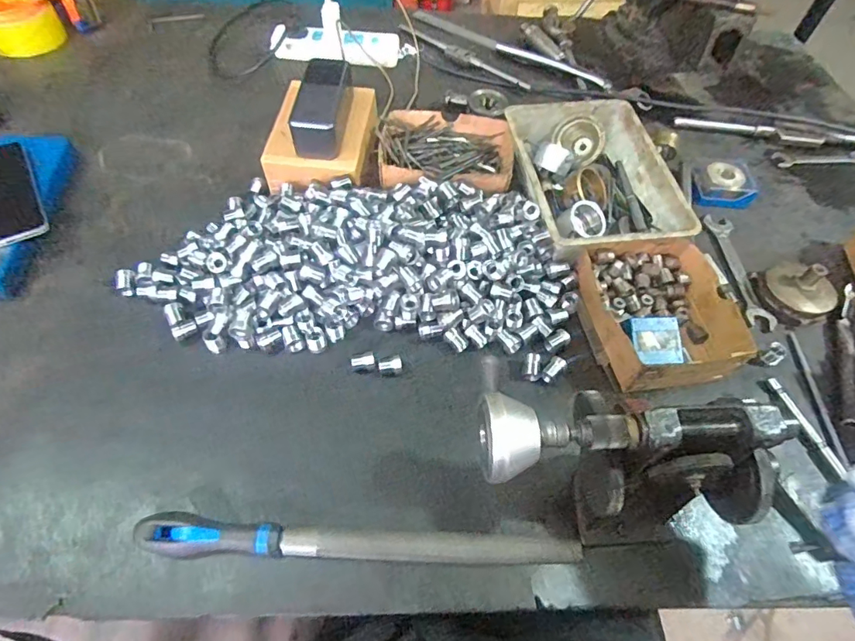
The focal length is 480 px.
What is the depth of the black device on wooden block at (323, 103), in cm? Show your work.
Opposite edges: (326, 59), (311, 159)
Actual size ≈ 12.6 cm
Apparent size = sqrt((326 - 311)^2 + (159 - 59)^2) = 101 px
Depth = focal length * actual size / apparent size = 480 * 12.6 / 101 = 59.9 cm
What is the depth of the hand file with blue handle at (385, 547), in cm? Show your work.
Opposite edges: (133, 536), (580, 544)
Actual size ≈ 36.5 cm
Apparent size = sqrt((580 - 133)^2 + (544 - 536)^2) = 447 px
Depth = focal length * actual size / apparent size = 480 * 36.5 / 447 = 39.2 cm
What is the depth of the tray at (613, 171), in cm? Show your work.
Opposite edges: (505, 111), (700, 231)
Actual size ≈ 29.1 cm
Apparent size = sqrt((700 - 505)^2 + (231 - 111)^2) = 229 px
Depth = focal length * actual size / apparent size = 480 * 29.1 / 229 = 61.0 cm
